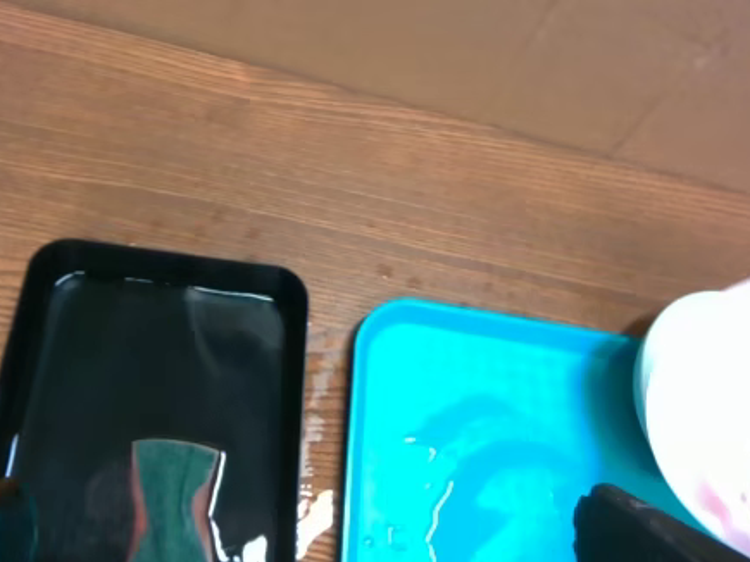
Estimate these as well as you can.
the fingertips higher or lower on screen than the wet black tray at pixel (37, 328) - Lower.
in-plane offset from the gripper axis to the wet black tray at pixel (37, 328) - Left by 0.184 metres, down by 0.105 metres.
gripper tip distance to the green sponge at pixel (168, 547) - 0.267 metres.
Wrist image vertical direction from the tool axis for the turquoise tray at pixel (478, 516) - Down.
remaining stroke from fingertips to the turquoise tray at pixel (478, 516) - 0.220 metres.
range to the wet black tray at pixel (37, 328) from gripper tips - 0.339 metres.
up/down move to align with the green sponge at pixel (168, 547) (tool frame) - Down by 0.196 metres.
